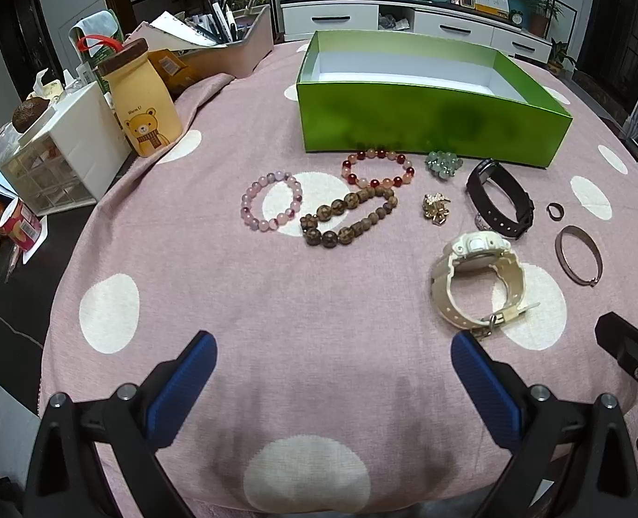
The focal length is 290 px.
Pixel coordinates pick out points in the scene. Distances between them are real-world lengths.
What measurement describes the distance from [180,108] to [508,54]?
90.33 inches

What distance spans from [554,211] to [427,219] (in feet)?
0.479

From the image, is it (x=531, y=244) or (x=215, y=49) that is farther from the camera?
(x=215, y=49)

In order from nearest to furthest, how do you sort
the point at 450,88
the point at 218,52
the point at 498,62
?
the point at 450,88
the point at 498,62
the point at 218,52

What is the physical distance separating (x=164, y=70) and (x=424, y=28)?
183.6 centimetres

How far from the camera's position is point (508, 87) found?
0.915ft

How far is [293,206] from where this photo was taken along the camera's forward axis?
22.2cm

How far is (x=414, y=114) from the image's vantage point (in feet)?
0.700

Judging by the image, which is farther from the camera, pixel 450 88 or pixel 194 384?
pixel 450 88

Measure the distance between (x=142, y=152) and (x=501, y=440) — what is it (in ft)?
1.309

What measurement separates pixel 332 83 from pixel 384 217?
0.116 m

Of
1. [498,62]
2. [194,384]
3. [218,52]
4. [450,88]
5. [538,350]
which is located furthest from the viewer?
[218,52]

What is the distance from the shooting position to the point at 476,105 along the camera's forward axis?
0.193m

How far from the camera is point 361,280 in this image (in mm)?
188

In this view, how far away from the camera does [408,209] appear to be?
21.7 centimetres

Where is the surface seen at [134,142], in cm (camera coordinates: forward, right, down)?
(27.4, -22.8, -13.9)

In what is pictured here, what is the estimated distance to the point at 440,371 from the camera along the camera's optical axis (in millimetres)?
152

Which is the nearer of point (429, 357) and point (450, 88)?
point (429, 357)

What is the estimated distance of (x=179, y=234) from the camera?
221 millimetres

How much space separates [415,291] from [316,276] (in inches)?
2.64

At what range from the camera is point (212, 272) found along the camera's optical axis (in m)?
0.199

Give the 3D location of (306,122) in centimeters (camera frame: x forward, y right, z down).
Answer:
(23.1, -1.2, -12.0)

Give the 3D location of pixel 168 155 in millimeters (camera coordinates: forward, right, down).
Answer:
(283, -176, -118)
